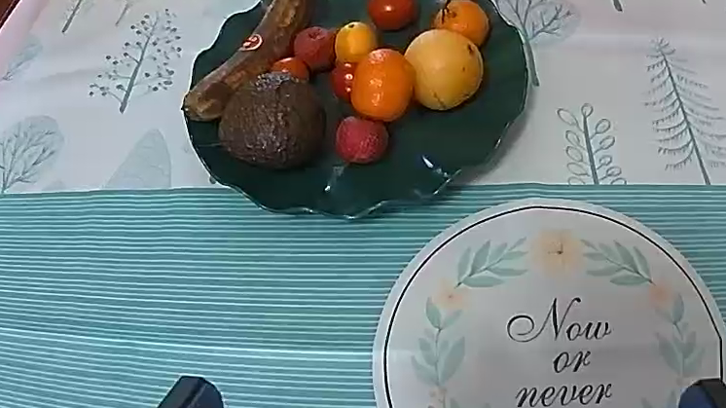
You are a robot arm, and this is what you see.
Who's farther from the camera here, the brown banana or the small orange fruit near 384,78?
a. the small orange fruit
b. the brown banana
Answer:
b
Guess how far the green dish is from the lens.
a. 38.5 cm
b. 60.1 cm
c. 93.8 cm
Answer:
a
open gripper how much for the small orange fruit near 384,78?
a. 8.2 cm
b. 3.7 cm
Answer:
b
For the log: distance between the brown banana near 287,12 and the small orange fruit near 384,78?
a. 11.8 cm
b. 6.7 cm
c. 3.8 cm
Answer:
a
